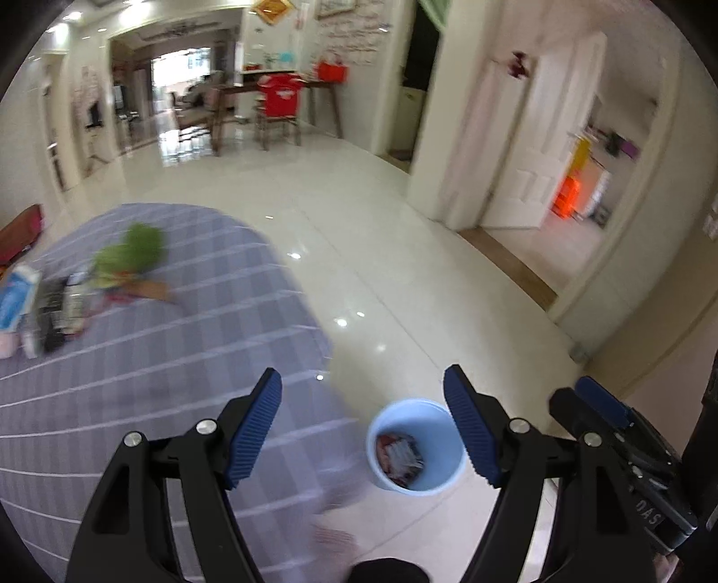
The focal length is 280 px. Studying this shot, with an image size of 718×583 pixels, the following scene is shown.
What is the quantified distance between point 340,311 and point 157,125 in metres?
4.37

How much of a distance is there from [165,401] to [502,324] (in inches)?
50.28

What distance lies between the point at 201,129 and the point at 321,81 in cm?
132.3

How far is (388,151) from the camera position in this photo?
2.47 m

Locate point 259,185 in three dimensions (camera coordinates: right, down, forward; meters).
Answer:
(-0.728, -0.808, 1.739)

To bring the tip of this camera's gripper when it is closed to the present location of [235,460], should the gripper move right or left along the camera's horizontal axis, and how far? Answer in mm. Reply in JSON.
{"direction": "left", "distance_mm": 36}

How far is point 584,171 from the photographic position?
2.03m

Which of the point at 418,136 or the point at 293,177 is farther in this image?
the point at 418,136

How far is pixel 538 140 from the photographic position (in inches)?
49.58

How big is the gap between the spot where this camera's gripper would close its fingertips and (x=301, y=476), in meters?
0.07

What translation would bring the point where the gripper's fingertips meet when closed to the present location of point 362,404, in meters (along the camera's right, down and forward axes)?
(0.001, 0.297, 0.703)

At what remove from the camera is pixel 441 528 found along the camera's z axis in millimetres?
581

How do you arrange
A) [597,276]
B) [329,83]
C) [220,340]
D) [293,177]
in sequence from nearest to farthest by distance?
[220,340] < [597,276] < [293,177] < [329,83]

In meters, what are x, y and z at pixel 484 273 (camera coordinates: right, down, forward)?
(0.658, -0.145, 1.383)

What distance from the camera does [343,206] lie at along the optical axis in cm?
163.3

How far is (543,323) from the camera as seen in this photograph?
119.7cm

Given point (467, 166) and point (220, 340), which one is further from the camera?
point (467, 166)

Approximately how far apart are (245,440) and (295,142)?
118.23 inches

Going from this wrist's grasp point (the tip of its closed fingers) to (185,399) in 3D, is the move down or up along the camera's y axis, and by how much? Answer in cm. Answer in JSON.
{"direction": "down", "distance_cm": 2.8}

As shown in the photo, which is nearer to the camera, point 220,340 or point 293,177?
point 220,340

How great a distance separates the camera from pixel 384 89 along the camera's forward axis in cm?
191.5

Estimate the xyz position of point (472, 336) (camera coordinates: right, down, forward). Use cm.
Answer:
(46.1, 15.1, 108.2)

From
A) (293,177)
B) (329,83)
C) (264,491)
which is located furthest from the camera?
(329,83)

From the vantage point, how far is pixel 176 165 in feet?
6.53

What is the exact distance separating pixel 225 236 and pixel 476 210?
167.8 cm

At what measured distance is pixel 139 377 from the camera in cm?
14.1

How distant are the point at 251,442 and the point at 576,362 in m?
1.50
